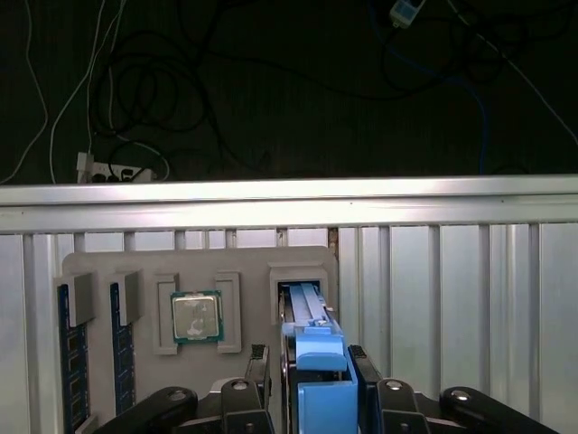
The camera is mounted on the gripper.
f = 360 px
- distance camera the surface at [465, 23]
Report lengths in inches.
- around 42.8 in
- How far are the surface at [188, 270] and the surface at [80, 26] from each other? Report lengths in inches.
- around 46.9 in
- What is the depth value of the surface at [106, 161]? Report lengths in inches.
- around 43.4 in
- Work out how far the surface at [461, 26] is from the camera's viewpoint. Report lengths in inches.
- around 42.9 in
